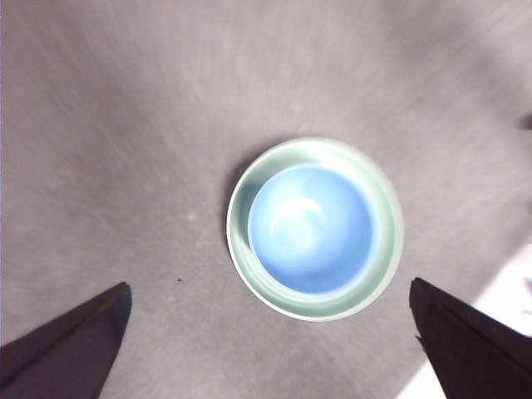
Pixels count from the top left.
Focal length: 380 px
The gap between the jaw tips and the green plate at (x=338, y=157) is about 0.349 m.
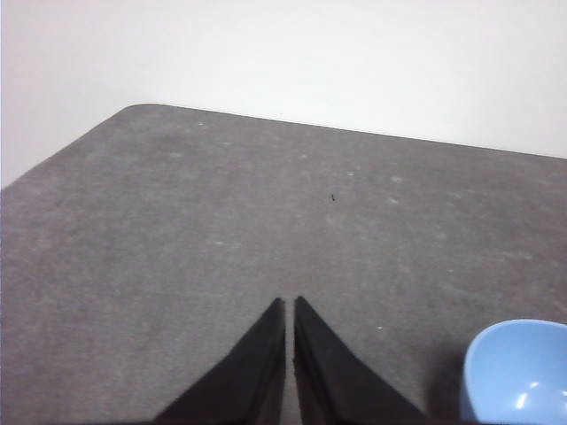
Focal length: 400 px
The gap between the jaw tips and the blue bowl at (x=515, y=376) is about 0.208 m.
